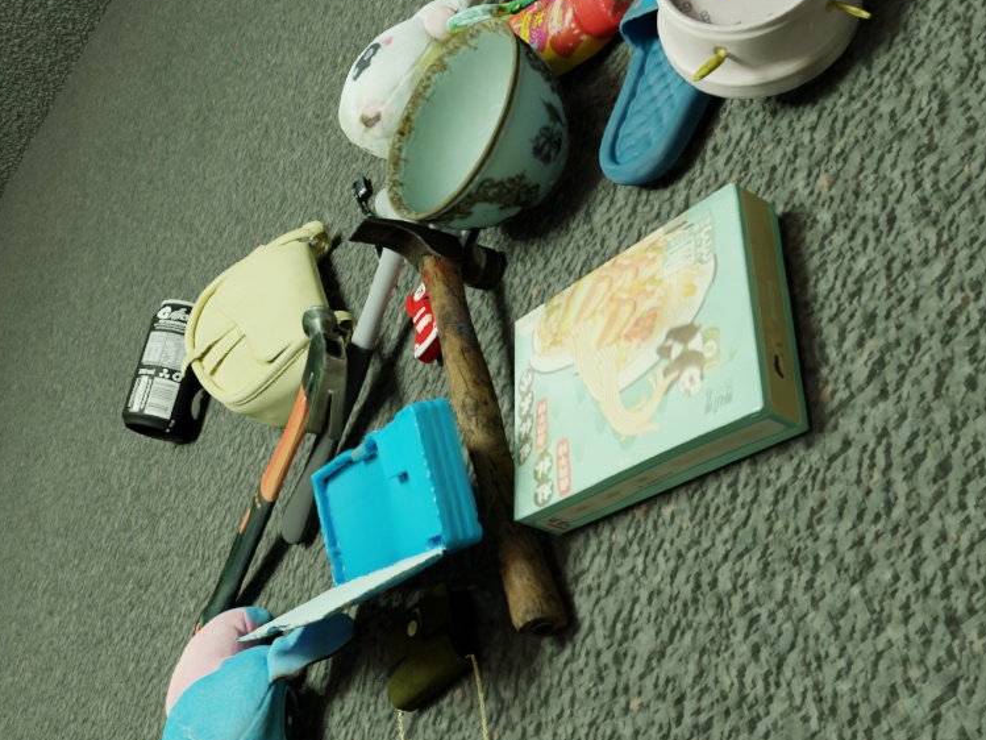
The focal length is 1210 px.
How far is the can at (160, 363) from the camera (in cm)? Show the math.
Edge pixels: (192, 303), (149, 436)
Physical size ≈ 15.7 cm
Size in pixels = √((192 - 149)² + (436 - 303)²) = 140 px
Distance from the camera = focal length × physical size / size in pixels = 1210 × 15.7 / 140 = 135.7 cm
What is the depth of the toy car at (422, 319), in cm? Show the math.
Edge pixels: (417, 285), (434, 362)
Physical size ≈ 6.3 cm
Size in pixels = √((434 - 417)² + (362 - 285)²) = 79 px
Distance from the camera = focal length × physical size / size in pixels = 1210 × 6.3 / 79 = 96.5 cm
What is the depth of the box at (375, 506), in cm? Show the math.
Edge pixels: (240, 638), (478, 512)
Physical size ≈ 17.8 cm
Size in pixels = √((478 - 240)² + (638 - 512)²) = 269 px
Distance from the camera = focal length × physical size / size in pixels = 1210 × 17.8 / 269 = 80.1 cm
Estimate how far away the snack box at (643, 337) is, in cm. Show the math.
Edge pixels: (766, 201), (520, 522)
Physical size ≈ 23.5 cm
Size in pixels = √((766 - 520)² + (522 - 201)²) = 404 px
Distance from the camera = focal length × physical size / size in pixels = 1210 × 23.5 / 404 = 70.4 cm
